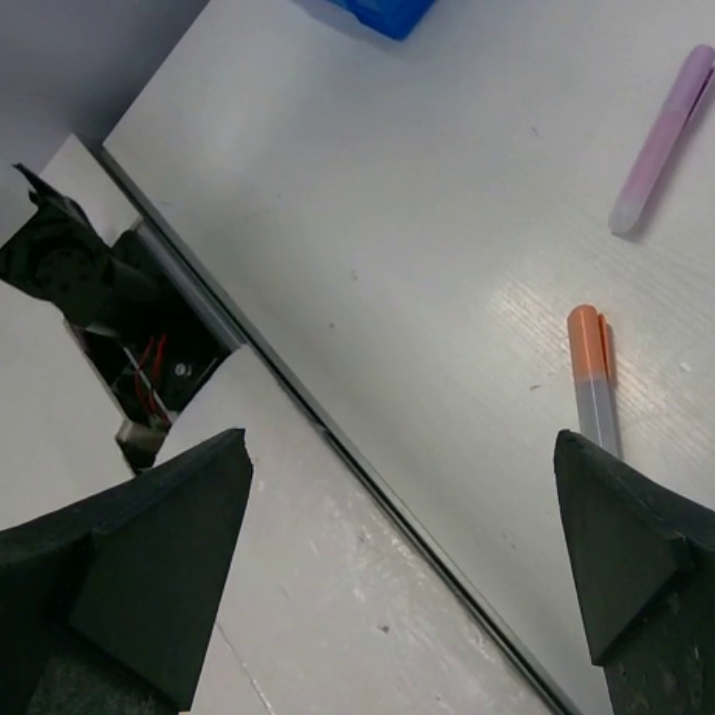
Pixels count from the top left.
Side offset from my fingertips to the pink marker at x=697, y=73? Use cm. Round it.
16 right
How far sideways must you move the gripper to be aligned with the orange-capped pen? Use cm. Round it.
10 right
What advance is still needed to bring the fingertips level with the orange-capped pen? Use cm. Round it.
15
